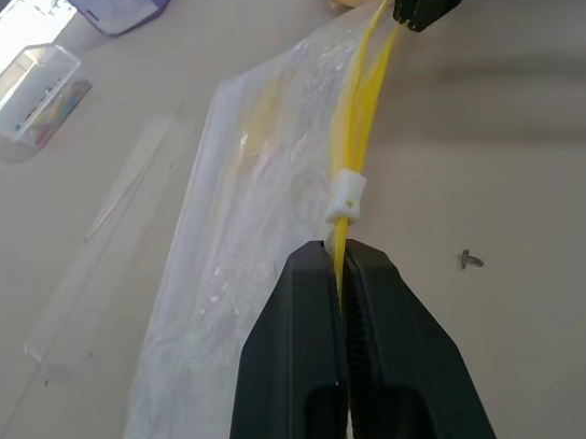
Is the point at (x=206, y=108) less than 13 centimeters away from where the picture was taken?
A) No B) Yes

A

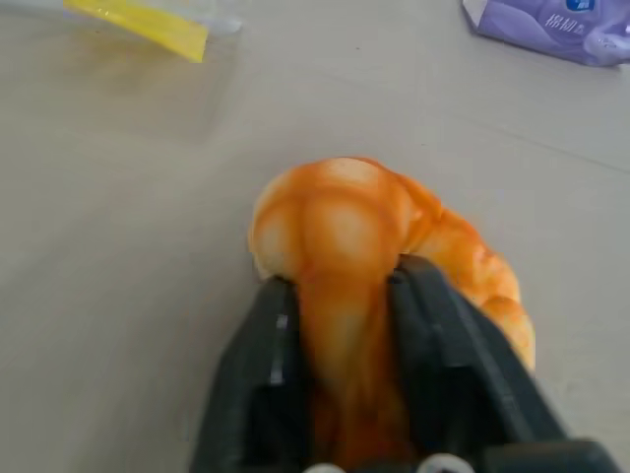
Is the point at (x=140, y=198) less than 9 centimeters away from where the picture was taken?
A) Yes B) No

B

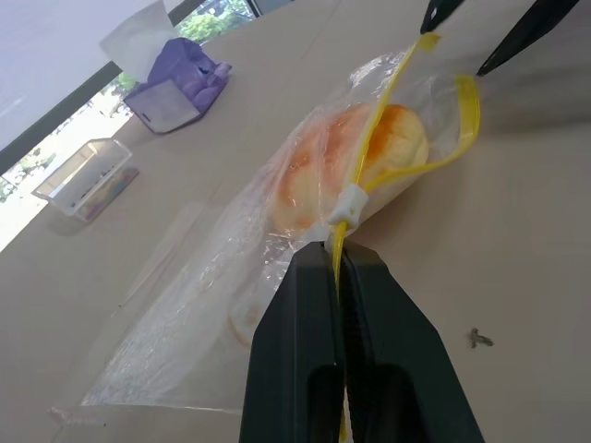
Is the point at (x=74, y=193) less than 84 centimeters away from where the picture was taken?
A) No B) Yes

B

